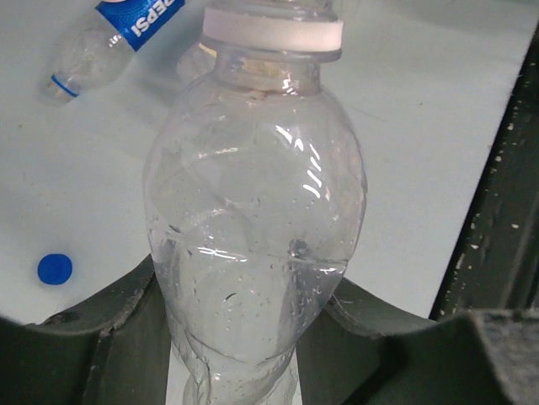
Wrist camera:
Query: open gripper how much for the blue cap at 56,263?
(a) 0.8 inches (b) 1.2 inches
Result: (b)
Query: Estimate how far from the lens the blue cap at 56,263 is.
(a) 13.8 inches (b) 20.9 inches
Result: (a)
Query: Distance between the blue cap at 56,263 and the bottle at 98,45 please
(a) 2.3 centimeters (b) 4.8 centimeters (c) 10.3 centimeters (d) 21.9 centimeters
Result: (d)
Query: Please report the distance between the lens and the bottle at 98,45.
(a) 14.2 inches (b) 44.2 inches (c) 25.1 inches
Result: (a)
